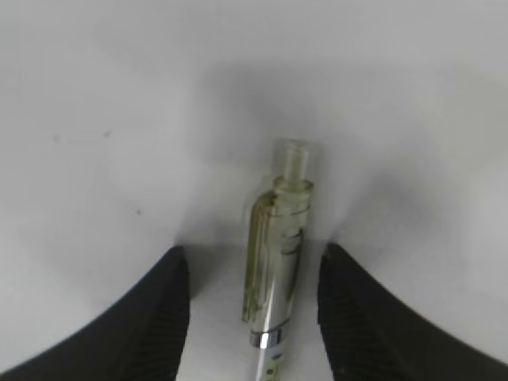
Quick sanity check: is the grey pen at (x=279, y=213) closer than 44 millimeters to the end effector tips? yes
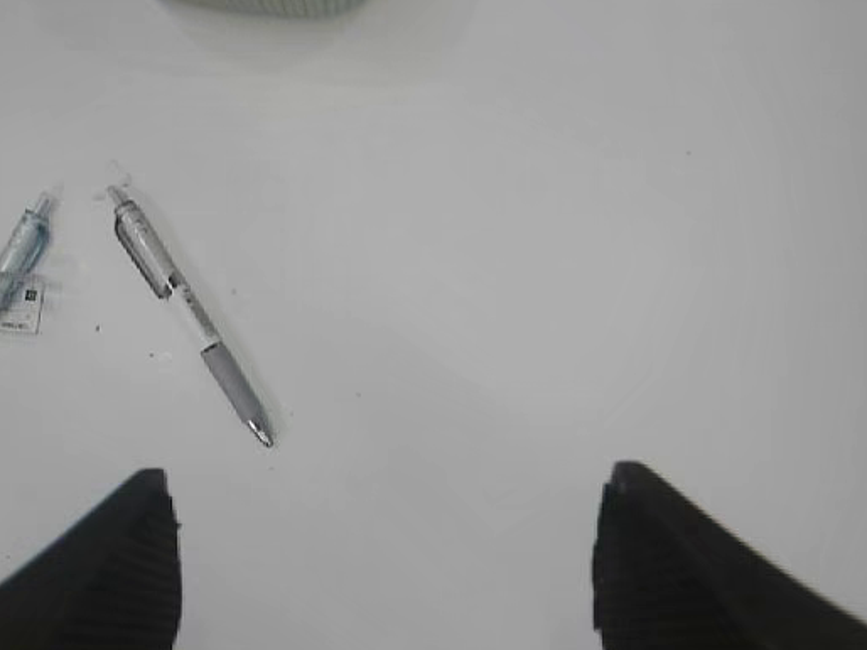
Quick sanity check: is the blue-grey pen at (x=29, y=238) closer than 170 millimeters to the end effector tips? no
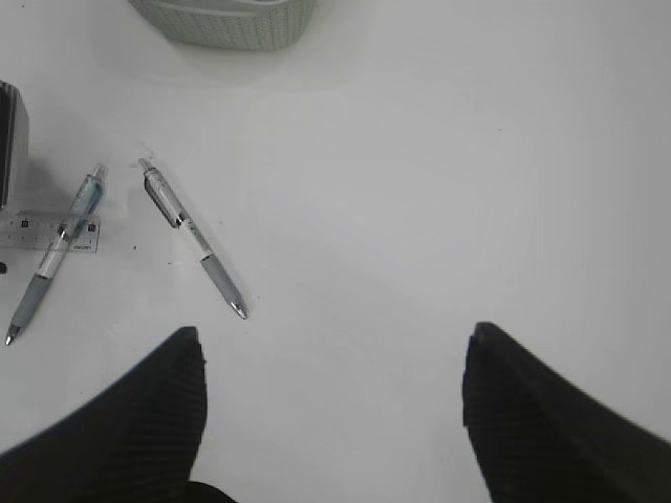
Quick sanity check: is the blue-grey pen at (x=157, y=188) closer than 600 millimeters to the end effector tips? yes
